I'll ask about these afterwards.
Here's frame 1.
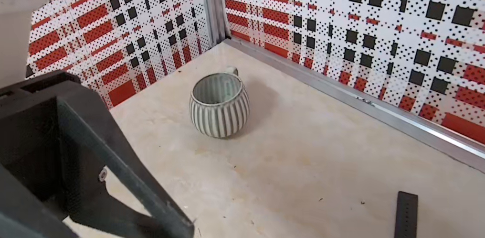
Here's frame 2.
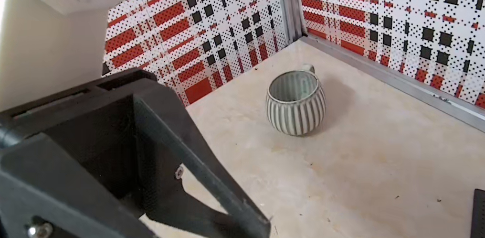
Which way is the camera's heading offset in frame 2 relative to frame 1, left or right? left
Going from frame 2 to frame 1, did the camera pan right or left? right
